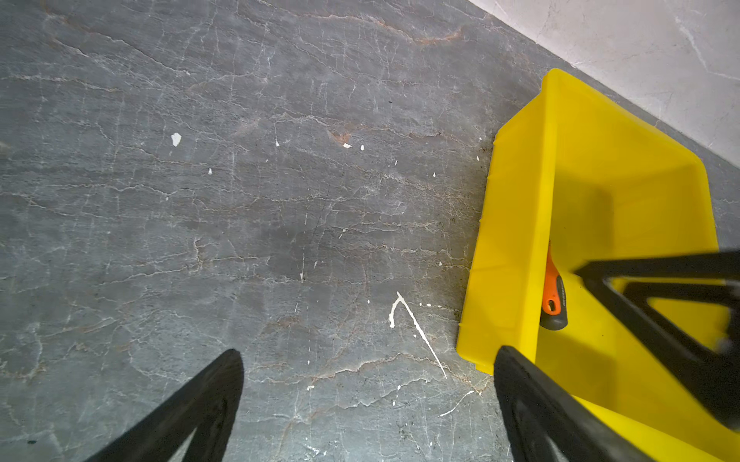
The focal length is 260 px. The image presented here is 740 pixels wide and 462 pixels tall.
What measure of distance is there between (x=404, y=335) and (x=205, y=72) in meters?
0.26

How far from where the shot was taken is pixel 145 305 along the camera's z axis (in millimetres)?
161

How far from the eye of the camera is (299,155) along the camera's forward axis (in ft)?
0.71

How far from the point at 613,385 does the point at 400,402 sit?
206 mm

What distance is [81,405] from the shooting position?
5.58 inches

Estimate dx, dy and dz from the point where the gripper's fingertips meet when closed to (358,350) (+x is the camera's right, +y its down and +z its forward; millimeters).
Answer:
(-8, 34, 92)

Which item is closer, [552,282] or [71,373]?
[71,373]

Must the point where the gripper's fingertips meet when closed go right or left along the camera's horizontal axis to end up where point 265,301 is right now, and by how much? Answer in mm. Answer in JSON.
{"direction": "left", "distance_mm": 71}

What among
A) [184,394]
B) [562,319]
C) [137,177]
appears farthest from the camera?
[562,319]

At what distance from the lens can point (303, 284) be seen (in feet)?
0.62

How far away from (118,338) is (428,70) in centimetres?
33.3

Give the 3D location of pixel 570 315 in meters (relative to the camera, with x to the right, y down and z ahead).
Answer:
(0.187, 0.081, 0.242)

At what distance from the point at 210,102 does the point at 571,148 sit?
35.0 centimetres

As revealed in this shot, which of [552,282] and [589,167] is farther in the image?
[589,167]

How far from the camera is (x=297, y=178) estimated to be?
0.690 ft

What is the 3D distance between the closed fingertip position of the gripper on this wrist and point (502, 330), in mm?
106

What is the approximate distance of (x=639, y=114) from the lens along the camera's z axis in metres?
0.38

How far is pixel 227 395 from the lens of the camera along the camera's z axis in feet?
0.28

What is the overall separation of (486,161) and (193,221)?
0.27 meters

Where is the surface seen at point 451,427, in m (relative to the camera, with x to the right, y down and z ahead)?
(0.060, 0.138, 0.188)

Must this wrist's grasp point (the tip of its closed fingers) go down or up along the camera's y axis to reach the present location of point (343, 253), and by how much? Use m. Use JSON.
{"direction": "up", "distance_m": 0.029}

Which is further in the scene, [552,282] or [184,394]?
[552,282]

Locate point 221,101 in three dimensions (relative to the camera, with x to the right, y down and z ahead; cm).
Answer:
(-12.1, -9.3, 21.1)

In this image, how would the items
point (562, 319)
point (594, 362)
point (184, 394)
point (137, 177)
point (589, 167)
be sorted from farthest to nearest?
point (589, 167) > point (594, 362) > point (562, 319) > point (137, 177) > point (184, 394)

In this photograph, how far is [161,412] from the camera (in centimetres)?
6.6

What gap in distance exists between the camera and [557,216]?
0.27m

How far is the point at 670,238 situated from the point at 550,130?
6.67 inches
